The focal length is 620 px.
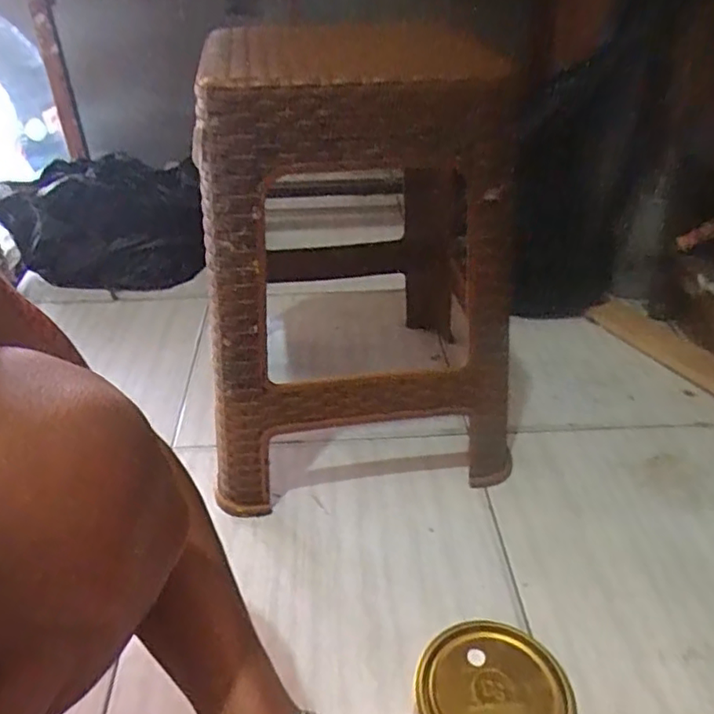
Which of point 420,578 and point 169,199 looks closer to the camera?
point 420,578

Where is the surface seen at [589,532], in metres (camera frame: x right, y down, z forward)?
(0.268, 0.202, 0.719)

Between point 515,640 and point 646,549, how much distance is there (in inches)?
12.99

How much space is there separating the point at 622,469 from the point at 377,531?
1.068ft

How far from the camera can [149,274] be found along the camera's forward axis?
3.668 feet

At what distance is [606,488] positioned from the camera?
0.766 meters

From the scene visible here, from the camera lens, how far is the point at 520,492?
29.91 inches

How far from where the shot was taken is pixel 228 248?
0.557 metres

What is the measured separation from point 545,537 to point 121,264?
835 millimetres

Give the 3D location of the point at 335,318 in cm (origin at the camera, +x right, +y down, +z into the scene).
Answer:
(-3.7, -6.5, 106.0)

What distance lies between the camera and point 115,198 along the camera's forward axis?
1069 millimetres

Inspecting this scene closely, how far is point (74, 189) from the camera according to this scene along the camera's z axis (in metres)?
1.049

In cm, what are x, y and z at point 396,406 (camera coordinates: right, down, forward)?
(4.3, 5.4, 67.3)

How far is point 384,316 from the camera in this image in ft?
3.559

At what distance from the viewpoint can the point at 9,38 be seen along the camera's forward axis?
1279 millimetres

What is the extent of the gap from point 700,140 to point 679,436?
41.2 cm

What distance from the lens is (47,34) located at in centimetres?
121.5

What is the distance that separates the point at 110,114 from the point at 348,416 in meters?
1.033

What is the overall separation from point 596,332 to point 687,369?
0.492 ft

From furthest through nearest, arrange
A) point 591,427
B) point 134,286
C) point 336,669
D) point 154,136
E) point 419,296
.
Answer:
point 154,136 > point 134,286 > point 419,296 > point 591,427 > point 336,669

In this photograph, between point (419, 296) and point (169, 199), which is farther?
point (169, 199)

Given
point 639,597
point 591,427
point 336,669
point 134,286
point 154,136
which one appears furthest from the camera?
point 154,136

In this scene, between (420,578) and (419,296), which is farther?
(419,296)
